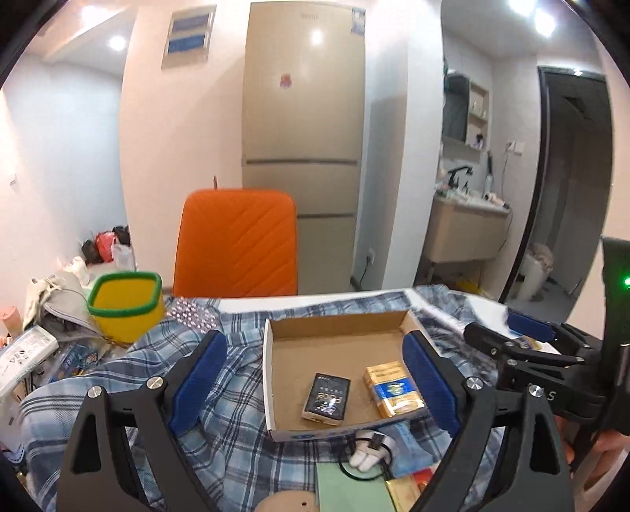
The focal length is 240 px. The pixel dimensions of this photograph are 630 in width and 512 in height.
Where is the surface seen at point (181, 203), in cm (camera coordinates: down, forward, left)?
(-41.5, 138.9, 88.1)

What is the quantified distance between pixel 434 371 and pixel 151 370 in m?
0.314

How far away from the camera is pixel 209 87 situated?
107.5 centimetres

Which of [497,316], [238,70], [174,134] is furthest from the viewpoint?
[174,134]

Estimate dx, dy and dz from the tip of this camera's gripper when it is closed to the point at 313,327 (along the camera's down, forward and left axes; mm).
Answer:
(64, 248, 3)

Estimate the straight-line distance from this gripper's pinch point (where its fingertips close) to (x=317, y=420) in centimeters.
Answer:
19.0

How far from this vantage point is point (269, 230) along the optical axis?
60.7cm

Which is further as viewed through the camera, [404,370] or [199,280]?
[199,280]

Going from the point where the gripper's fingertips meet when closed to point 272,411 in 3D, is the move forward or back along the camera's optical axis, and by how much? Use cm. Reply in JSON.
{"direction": "forward", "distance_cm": 11.6}

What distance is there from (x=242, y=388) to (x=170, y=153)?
1.522m

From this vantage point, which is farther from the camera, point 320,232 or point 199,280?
point 320,232

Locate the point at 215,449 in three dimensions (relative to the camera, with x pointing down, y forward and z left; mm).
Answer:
(199, 190, 108)

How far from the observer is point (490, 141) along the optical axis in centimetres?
153.5

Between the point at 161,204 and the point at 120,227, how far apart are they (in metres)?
1.575

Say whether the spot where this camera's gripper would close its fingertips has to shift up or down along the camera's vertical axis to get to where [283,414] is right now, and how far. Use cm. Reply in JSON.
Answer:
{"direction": "down", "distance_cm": 15.0}

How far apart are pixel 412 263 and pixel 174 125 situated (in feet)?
5.715

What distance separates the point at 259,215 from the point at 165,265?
1378 mm

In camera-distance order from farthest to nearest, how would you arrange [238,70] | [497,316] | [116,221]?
[116,221]
[238,70]
[497,316]

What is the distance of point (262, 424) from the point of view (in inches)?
9.50

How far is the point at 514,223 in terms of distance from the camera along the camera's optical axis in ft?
4.778

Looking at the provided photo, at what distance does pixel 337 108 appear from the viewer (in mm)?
865

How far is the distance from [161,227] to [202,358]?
5.630 ft

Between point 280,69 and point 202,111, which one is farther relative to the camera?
point 202,111

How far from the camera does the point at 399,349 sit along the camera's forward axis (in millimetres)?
366

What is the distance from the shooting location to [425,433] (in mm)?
230

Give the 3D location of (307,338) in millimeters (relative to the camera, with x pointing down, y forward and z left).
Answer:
(117, 381, 12)

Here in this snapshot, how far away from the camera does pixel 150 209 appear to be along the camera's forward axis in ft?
4.430
